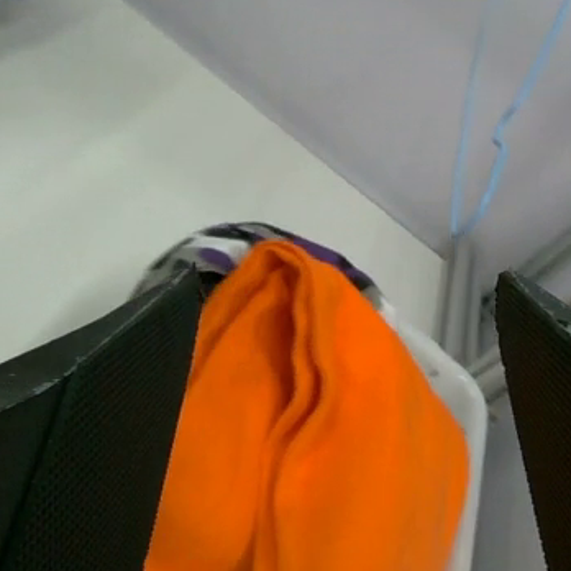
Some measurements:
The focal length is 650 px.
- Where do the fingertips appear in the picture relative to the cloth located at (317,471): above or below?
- Above.
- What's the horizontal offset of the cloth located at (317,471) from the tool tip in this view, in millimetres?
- 19mm to the left.
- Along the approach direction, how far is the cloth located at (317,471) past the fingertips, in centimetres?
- 2.8cm.
